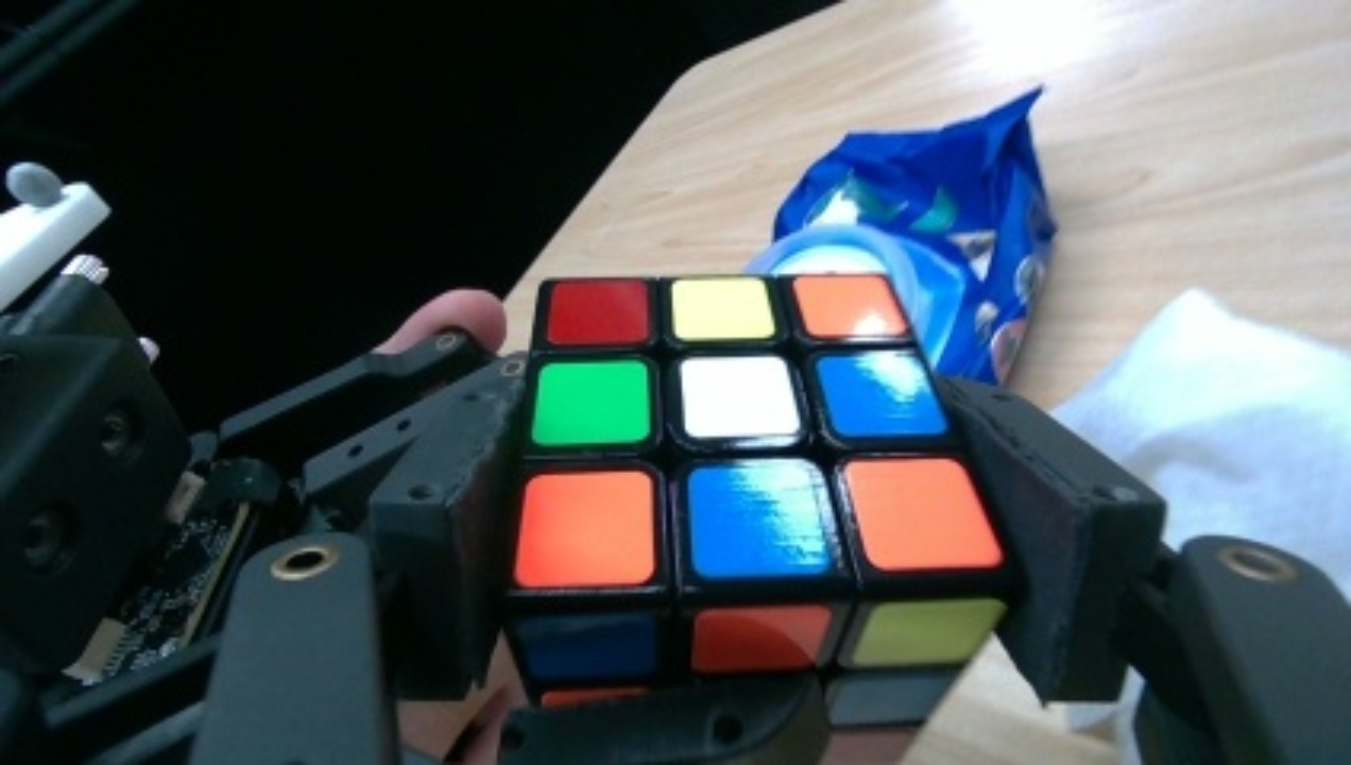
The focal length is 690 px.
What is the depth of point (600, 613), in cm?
7.5
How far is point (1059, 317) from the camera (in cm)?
21.8
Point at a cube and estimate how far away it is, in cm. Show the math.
Pixel: (734, 428)
Opposite edges: (520, 500), (982, 500)
Apparent size = 982 - 520 = 462 px
Actual size ≈ 5.6 cm
Depth = focal length * actual size / apparent size = 690 * 5.6 / 462 = 8.4 cm
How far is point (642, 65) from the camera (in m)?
1.324
